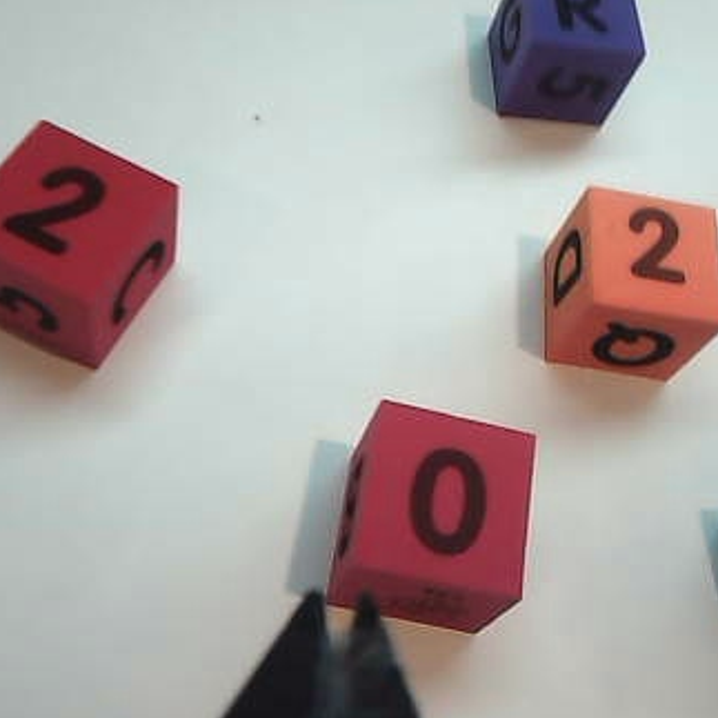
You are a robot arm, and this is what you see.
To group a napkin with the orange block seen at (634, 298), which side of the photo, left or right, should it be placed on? right
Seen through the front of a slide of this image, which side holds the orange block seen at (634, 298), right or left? right
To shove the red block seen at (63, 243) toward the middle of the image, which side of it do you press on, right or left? left
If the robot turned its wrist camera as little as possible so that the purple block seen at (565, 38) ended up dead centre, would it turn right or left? right
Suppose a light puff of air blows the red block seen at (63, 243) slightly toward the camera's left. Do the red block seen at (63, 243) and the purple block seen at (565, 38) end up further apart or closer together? further apart
